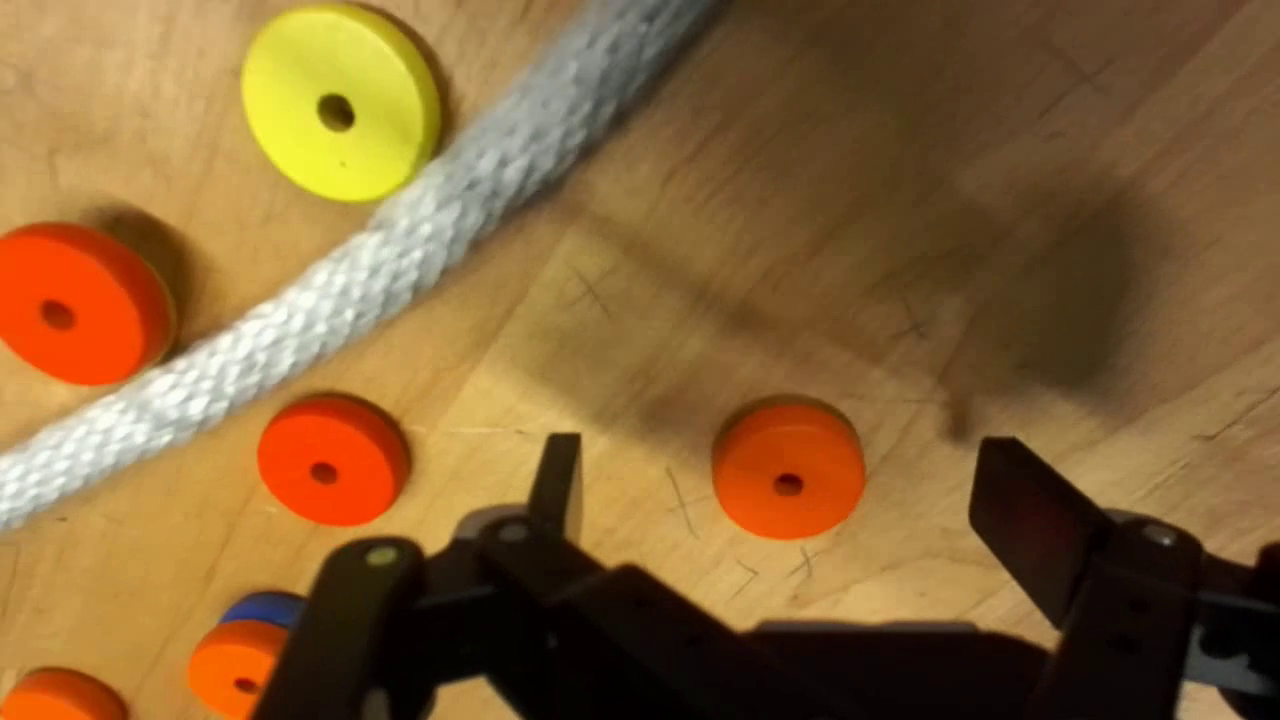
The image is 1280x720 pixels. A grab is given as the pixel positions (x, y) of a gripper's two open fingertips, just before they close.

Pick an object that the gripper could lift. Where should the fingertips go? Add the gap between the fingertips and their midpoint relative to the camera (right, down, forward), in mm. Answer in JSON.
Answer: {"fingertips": [[672, 479], [908, 447]], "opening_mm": 59, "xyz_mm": [36, 25, 184]}

